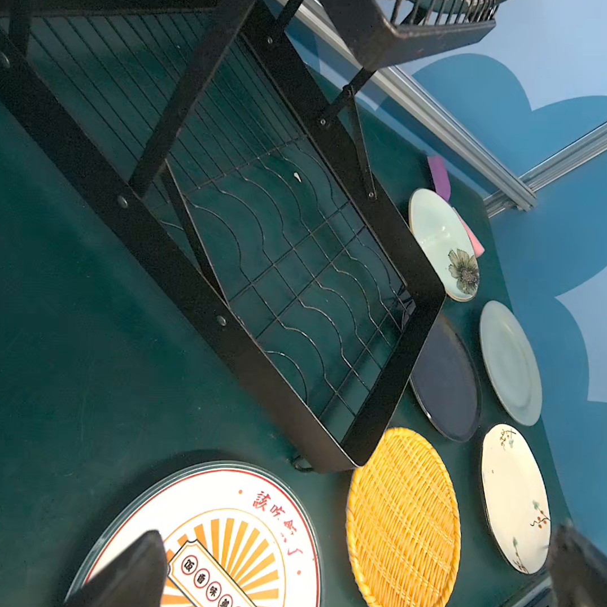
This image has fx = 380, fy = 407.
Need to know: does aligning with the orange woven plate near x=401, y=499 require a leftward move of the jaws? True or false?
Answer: False.
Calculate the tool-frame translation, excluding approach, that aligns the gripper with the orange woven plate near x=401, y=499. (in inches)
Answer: Right by 2.0 in, down by 10.1 in.
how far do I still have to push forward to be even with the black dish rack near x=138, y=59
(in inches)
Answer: 13.7 in.
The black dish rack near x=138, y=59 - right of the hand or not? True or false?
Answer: False.
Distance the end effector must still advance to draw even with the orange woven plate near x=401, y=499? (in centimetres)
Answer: 23.2 cm.
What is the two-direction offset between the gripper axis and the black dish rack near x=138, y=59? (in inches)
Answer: Left by 7.6 in, up by 5.3 in.
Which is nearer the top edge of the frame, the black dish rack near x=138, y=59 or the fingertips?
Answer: The black dish rack near x=138, y=59.
